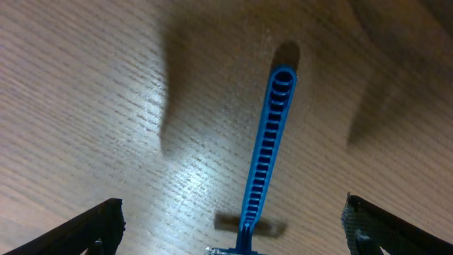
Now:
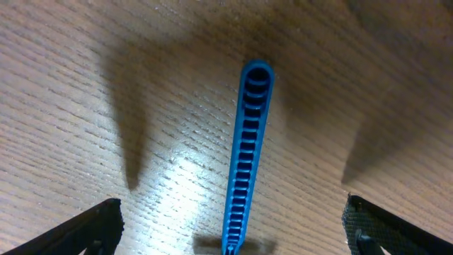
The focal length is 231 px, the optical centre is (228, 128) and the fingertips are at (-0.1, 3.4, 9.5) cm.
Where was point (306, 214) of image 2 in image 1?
[314, 200]
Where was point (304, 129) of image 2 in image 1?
[318, 125]
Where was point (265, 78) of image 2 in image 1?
[289, 79]
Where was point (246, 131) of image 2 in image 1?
[268, 131]
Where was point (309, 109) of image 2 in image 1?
[324, 108]
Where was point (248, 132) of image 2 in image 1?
[270, 133]
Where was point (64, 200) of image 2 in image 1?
[112, 172]
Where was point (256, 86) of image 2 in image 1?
[281, 86]
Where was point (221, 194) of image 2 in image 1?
[242, 177]
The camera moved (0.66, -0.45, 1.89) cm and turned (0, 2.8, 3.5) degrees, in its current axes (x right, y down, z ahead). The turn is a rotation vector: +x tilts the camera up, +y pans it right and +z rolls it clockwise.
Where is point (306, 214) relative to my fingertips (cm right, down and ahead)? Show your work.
In image 1: (314, 200)
Lens distortion: small
Corrected for the turn = (314, 200) rotated by (0, -2.8, -3.5) degrees = (306, 194)
Disparity in y = 194 - 214 = -20 px
Pixels from centre = 194 - 128 = 66 px
Depth = (focal length · move down - pixels from centre · move ahead) / disparity = (231 · (-0.45) - 66 · 1.89) / (-20) = (-103.95 - 124.74) / (-20) = -228.69 / (-20) = 11.4 cm
Right of the camera = (x - centre x) · depth / focal length = (306 - 228) · 11.4 / 231 = 3.8 cm
Down from the camera = (y - centre y) · depth / focal length = (214 - 128) · 11.4 / 231 = 4.2 cm
Offset = (right, down, depth) - fingertips = (3.8, 4.2, 11.4) - (-0.1, 3.4, 9.5) = (3.9, 0.8, 1.9) cm
Would closing now pinch that exact spot? maybe
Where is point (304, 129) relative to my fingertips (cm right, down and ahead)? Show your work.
In image 1: (318, 125)
Lens distortion: small
Corrected for the turn = (318, 125) rotated by (0, -2.8, -3.5) degrees = (305, 120)
Disparity in y = 120 - 129 = -9 px, too small to triangulate
Depth by eye ≈ 9.3 cm
Right of the camera = (x - centre x) · depth / focal length = (304 - 228) · 9.3 / 231 = 3.1 cm
Down from the camera = (y - centre y) · depth / focal length = (129 - 128) · 9.3 / 231 = 0.0 cm
Offset = (right, down, depth) - fingertips = (3.1, 0.0, 9.3) - (-0.1, 3.4, 9.5) = (3.2, -3.4, -0.2) cm
Would closing now pinch that exact spot? no
